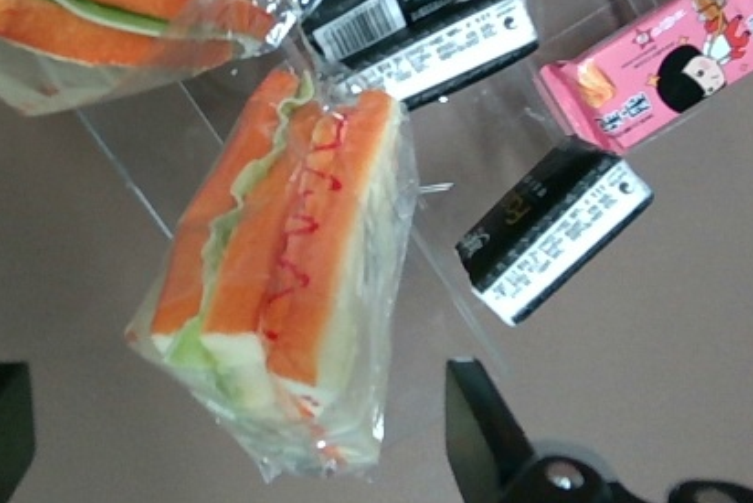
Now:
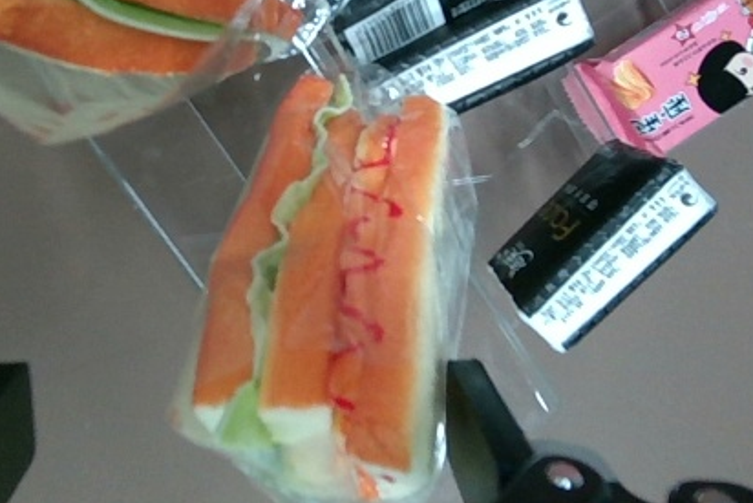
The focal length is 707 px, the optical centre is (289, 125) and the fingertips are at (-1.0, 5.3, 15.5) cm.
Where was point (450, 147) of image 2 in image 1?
[397, 135]
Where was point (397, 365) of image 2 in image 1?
[317, 305]
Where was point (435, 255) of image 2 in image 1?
[366, 222]
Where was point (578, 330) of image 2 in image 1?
[526, 305]
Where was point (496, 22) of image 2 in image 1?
[448, 26]
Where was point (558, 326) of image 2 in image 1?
[508, 301]
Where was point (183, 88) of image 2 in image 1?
[159, 79]
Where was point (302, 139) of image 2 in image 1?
[265, 125]
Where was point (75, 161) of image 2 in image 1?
[76, 145]
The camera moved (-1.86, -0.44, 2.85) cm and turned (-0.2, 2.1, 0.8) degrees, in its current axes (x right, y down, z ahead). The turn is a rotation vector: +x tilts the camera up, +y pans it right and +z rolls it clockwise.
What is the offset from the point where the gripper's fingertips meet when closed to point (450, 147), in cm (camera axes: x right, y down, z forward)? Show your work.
In image 1: (397, 135)
Lens distortion: small
With the camera's turn undone = (397, 135) rotated by (0.2, -2.1, -0.8) degrees = (371, 131)
Parallax in x = 371 - 450 = -79 px
Pixels from centre = 371 - 289 = 82 px
Depth = (focal length · move right - pixels from centre · move ahead) / parallax = (707 · (-1.86) - 82 · 2.85) / (-79) = (-1315.02 - 233.7) / (-79) = -1548.72 / (-79) = 19.6 cm
Right of the camera = (x - centre x) · depth / focal length = (450 - 289) · 19.6 / 707 = 4.5 cm
Down from the camera = (y - centre y) · depth / focal length = (147 - 125) · 19.6 / 707 = 0.6 cm
From the fingertips = (right, down, depth) - fingertips = (4.5, 0.6, 19.6) - (-1.0, 5.3, 15.5) = (5.5, -4.7, 4.1) cm
If I closed now, would that point be between the fingertips? no
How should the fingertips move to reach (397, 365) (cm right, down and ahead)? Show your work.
In image 1: (317, 305)
Lens distortion: small
With the camera's turn undone = (317, 305) rotated by (0.2, -2.1, -0.8) degrees = (294, 302)
Parallax in x = 294 - 397 = -103 px
Pixels from centre = 294 - 289 = 5 px
Depth = (focal length · move right - pixels from centre · move ahead) / parallax = (707 · (-1.86) - 5 · 2.85) / (-103) = (-1315.02 - 14.25) / (-103) = -1329.27 / (-103) = 12.9 cm
Right of the camera = (x - centre x) · depth / focal length = (397 - 289) · 12.9 / 707 = 2.0 cm
Down from the camera = (y - centre y) · depth / focal length = (365 - 125) · 12.9 / 707 = 4.4 cm
From the fingertips = (right, down, depth) - fingertips = (2.0, 4.4, 12.9) - (-1.0, 5.3, 15.5) = (3.0, -0.9, -2.6) cm
If I closed now, would that point be between the fingertips? maybe
